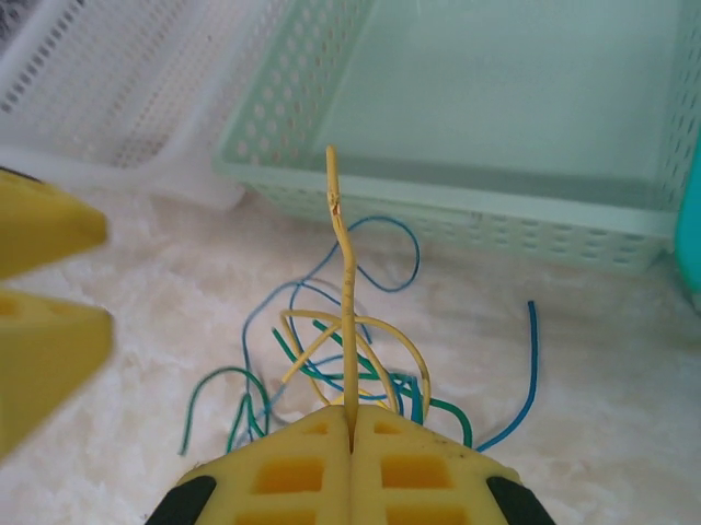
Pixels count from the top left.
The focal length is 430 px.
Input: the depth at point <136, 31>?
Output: about 44.0 cm
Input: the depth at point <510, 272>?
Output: about 25.7 cm
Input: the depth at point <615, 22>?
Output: about 29.5 cm
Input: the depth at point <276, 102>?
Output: about 29.8 cm
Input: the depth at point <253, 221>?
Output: about 34.2 cm
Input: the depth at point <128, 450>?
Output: about 29.9 cm
